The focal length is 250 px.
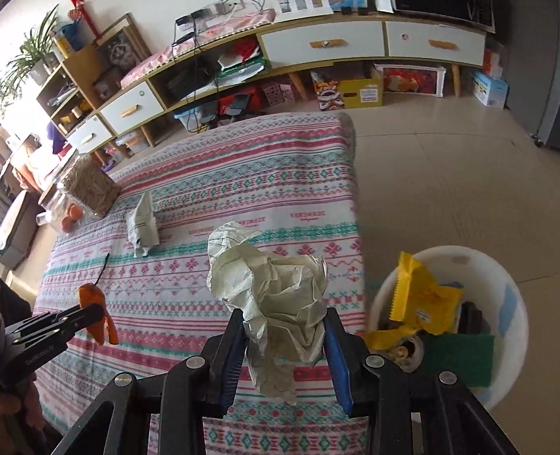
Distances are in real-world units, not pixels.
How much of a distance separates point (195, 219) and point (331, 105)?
0.852 m

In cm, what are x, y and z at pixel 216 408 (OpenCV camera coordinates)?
(-2.0, 5.3, 5.8)

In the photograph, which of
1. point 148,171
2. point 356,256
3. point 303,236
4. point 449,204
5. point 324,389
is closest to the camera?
point 324,389

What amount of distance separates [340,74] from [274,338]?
114.4 centimetres

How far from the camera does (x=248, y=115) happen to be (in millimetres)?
1002

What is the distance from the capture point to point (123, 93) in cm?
92.0

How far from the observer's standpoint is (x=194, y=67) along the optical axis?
93.7 centimetres

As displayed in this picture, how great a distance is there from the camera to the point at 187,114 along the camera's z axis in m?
1.087

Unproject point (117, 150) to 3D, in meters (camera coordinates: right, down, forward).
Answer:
(-1.004, -0.507, 1.261)

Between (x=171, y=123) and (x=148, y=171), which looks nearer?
(x=148, y=171)

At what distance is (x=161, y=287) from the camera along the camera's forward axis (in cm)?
28.8

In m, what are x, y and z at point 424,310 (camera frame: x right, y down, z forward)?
(0.151, 0.083, 0.217)

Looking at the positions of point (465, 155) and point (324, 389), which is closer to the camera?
point (324, 389)

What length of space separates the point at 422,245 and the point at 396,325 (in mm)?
407

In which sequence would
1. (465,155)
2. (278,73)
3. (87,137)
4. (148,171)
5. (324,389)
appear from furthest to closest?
(87,137) > (278,73) > (465,155) > (148,171) > (324,389)

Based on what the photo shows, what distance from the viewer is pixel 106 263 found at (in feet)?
1.132

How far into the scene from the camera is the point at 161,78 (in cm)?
94.0

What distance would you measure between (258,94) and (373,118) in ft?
1.736

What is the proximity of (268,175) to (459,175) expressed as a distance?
0.653m

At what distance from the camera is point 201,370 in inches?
2.69

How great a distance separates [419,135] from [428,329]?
2.619 ft

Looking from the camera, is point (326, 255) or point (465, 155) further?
point (465, 155)

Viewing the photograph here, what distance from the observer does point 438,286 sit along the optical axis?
0.221m
